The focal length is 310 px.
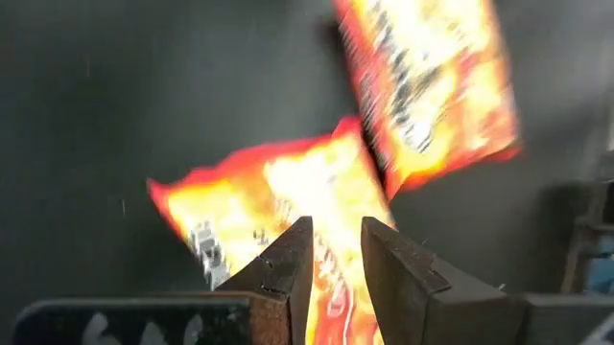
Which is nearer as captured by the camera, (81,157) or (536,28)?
(81,157)

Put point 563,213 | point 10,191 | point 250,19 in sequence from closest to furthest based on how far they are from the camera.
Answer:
1. point 10,191
2. point 250,19
3. point 563,213

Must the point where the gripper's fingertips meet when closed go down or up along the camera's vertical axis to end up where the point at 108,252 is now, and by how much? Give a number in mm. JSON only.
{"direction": "down", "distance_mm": 21}

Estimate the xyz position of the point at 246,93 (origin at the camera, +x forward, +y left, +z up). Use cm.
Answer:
(18.6, 3.8, 4.9)

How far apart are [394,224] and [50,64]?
217 mm

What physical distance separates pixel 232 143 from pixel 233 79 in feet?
0.13

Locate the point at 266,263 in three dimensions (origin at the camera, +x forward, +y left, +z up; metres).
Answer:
(0.070, 0.010, -0.020)

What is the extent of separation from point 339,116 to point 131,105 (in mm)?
121

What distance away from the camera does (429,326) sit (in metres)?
0.06

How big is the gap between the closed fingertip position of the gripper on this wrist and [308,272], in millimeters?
30

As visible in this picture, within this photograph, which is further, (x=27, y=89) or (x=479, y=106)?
(x=479, y=106)

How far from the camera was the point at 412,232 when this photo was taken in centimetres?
21.4

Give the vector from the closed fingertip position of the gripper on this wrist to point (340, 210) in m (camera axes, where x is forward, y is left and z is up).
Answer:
(0.057, -0.006, 0.000)

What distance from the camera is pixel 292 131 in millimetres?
194

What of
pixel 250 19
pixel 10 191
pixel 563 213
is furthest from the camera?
pixel 563 213

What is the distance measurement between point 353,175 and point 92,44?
156 millimetres

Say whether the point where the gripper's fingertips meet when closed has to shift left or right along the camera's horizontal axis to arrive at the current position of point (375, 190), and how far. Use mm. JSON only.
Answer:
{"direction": "right", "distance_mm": 27}

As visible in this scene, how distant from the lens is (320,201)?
165 millimetres

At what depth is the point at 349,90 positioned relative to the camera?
208mm

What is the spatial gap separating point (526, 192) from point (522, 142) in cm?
4.1

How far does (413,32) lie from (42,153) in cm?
21.1

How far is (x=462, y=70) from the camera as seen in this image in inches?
7.55

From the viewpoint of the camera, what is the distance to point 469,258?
0.23 metres

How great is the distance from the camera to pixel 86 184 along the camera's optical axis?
6.24 inches

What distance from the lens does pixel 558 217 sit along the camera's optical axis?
260 millimetres

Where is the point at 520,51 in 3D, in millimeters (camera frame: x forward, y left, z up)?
(260, -178, 105)
